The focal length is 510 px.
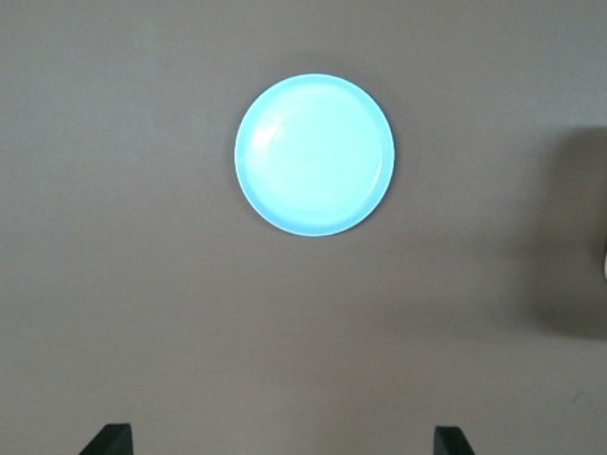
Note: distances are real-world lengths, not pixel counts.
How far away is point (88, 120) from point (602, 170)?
24.26 inches

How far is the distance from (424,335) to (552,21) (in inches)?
15.59

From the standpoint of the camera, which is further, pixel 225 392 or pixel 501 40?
pixel 225 392

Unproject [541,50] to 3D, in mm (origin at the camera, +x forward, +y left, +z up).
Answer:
(590, -273, 202)

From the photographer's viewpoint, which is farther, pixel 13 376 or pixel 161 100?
pixel 13 376

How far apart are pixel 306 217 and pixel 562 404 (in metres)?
0.41

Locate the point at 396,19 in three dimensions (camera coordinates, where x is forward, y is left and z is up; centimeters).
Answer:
(59.5, -10.7, 23.7)

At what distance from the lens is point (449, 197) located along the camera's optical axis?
24.16 inches

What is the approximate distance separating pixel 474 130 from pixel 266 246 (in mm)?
284

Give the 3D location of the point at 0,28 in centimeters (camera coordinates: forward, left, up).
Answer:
(62.0, 35.5, 23.3)

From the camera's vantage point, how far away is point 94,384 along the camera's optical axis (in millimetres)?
664

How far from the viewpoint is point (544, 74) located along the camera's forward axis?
59.3cm

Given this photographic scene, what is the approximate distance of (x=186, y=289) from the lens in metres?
0.64

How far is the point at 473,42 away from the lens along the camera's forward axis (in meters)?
0.59

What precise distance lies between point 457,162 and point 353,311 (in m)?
0.22

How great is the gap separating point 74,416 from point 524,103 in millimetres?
695

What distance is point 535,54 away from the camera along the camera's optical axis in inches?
23.26

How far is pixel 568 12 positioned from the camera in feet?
1.92

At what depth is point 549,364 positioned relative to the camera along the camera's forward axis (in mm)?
630

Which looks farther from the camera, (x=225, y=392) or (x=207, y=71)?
(x=225, y=392)

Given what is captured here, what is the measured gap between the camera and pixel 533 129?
0.60m
